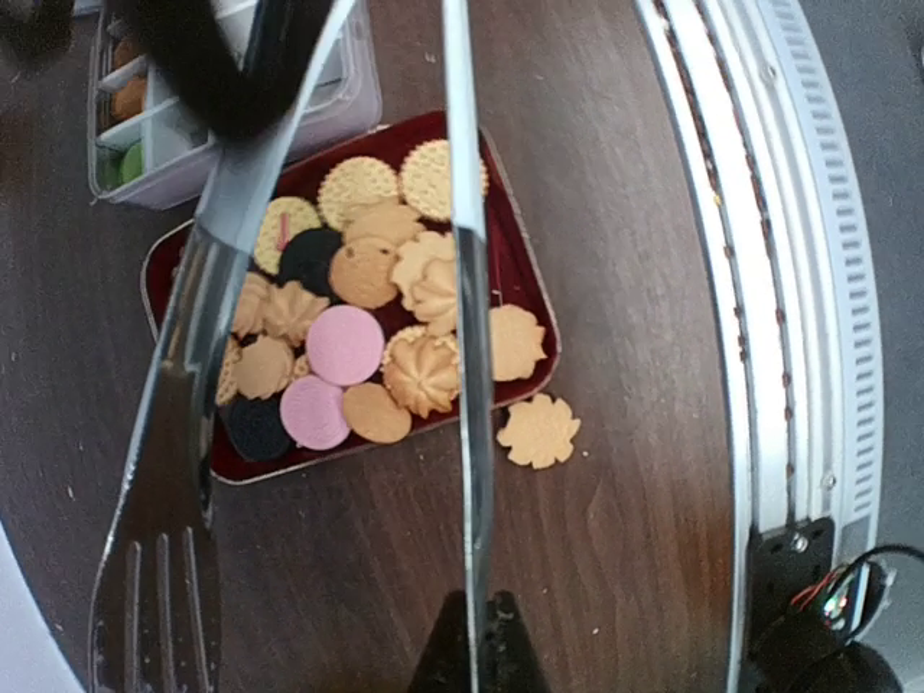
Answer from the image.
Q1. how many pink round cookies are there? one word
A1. Two

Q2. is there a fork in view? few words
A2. Yes, on the left

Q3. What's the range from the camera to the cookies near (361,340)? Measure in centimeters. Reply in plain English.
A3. Approximately 26.4 centimeters.

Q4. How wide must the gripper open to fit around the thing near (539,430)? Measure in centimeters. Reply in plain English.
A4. I'd put it at 3.7 centimeters.

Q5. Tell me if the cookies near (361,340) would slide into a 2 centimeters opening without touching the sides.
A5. No.

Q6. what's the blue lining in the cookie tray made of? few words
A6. Lining is dark red, not blue; material unclear

